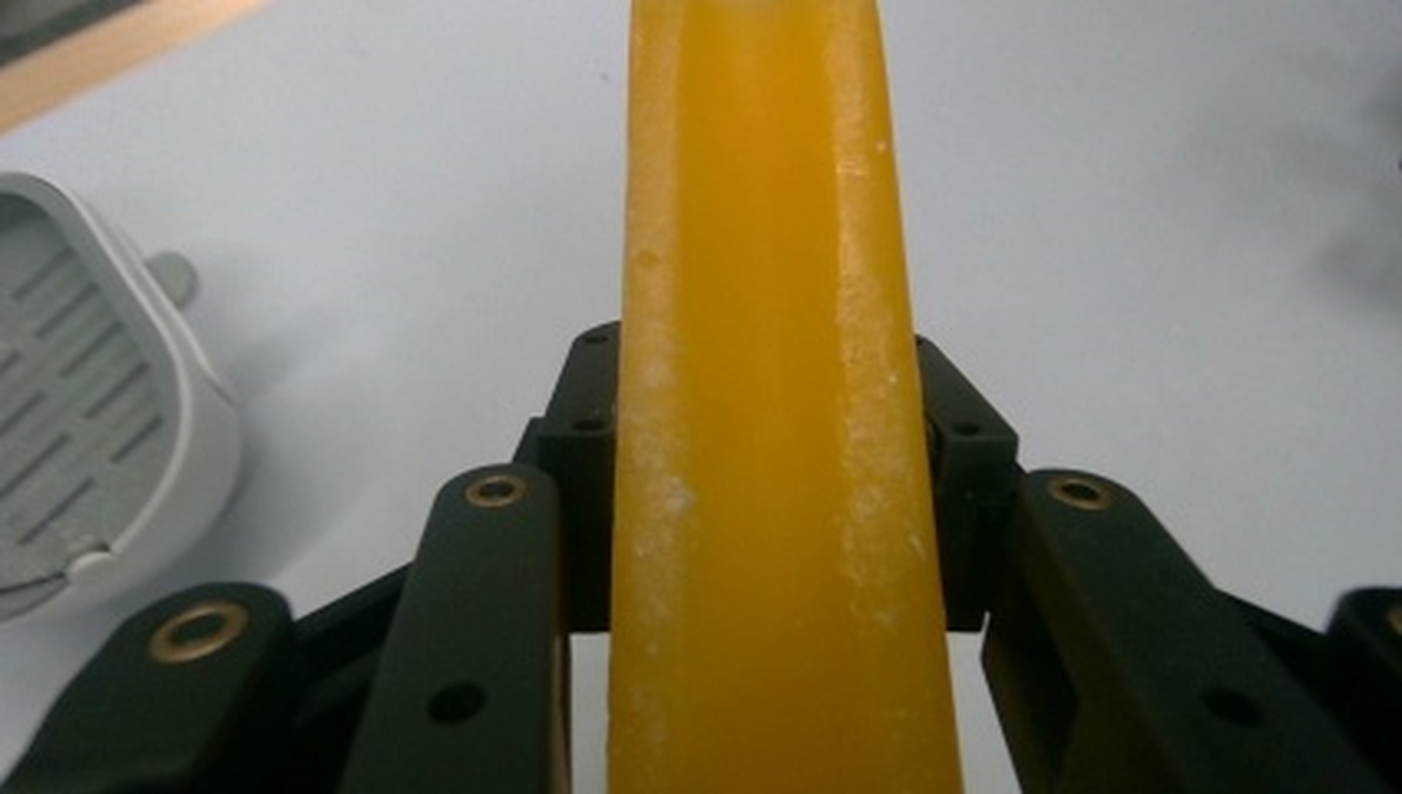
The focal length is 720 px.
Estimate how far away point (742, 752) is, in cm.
6.6
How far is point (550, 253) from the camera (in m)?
0.26
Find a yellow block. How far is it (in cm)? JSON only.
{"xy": [782, 673], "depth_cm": 6.8}
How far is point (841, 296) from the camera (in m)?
0.08
